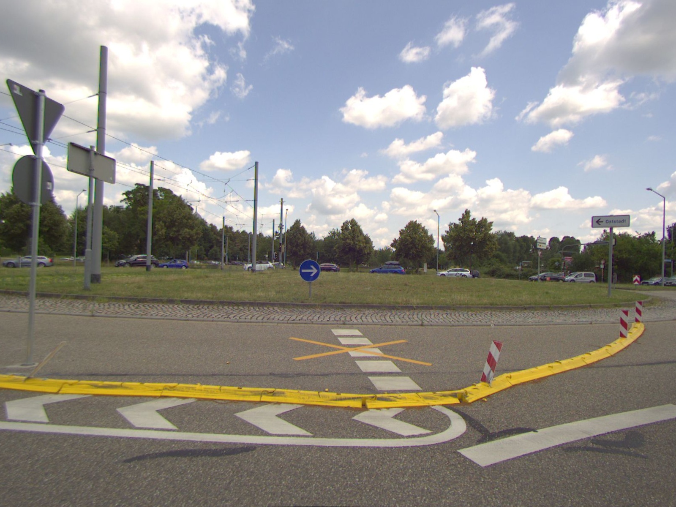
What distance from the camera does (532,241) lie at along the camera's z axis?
4690 cm

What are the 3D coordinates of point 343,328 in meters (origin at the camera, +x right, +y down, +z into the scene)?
(0.09, 1.32, 7.56)

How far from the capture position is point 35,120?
500cm

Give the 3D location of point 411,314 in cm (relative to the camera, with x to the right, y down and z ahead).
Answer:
(162, 129, 922)

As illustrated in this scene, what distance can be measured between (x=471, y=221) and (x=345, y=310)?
202ft

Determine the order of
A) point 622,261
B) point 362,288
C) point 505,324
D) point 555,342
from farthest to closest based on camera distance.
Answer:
point 622,261 → point 362,288 → point 505,324 → point 555,342

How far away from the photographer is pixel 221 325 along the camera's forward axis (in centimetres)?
753

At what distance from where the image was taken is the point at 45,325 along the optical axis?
6.89 metres

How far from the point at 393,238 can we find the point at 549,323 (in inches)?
2486

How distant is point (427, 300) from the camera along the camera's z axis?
437 inches

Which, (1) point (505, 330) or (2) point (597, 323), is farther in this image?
(2) point (597, 323)

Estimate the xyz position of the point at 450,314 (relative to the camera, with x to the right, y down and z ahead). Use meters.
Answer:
(2.52, 1.32, 9.48)

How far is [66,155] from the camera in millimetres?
11039

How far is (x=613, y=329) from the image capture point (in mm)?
7820

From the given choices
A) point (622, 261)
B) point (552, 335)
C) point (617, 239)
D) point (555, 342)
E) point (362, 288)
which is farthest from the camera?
point (622, 261)

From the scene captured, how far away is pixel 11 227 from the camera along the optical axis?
4938 cm

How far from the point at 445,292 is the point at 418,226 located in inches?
2653

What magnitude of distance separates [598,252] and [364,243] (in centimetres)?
3721

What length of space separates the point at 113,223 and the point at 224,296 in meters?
70.4

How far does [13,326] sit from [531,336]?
349 inches

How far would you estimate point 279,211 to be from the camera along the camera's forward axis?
50616 millimetres

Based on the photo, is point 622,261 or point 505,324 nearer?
point 505,324

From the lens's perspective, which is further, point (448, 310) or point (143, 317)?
point (448, 310)
